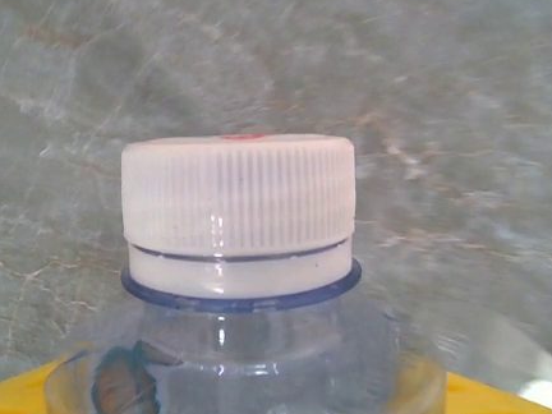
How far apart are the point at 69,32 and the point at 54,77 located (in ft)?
0.059

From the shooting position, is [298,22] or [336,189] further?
[298,22]

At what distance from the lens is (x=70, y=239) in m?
0.177

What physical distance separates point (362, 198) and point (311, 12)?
0.081 m

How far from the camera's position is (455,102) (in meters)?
0.232

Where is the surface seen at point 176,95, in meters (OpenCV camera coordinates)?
(-0.038, -0.043, 0.192)

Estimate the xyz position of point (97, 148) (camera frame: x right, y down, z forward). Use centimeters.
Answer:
(-6.6, -2.2, 18.1)

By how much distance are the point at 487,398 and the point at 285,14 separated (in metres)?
0.171

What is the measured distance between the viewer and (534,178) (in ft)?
0.804

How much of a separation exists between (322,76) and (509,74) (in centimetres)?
9.5

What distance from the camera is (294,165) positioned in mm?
67

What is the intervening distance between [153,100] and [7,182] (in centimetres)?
6.1

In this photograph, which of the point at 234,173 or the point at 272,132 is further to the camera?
the point at 272,132

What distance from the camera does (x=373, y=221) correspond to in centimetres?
21.6

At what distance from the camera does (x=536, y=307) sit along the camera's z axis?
9.53 inches

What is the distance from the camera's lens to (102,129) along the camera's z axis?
0.597ft

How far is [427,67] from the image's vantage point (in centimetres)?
22.8

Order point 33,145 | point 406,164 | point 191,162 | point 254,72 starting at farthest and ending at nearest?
point 406,164
point 254,72
point 33,145
point 191,162

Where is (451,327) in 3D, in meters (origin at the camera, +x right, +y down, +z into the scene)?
(0.077, 0.053, 0.227)

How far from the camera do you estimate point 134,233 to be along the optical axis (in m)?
0.068

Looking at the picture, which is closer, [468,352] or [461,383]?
[461,383]

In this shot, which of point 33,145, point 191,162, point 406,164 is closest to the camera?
point 191,162
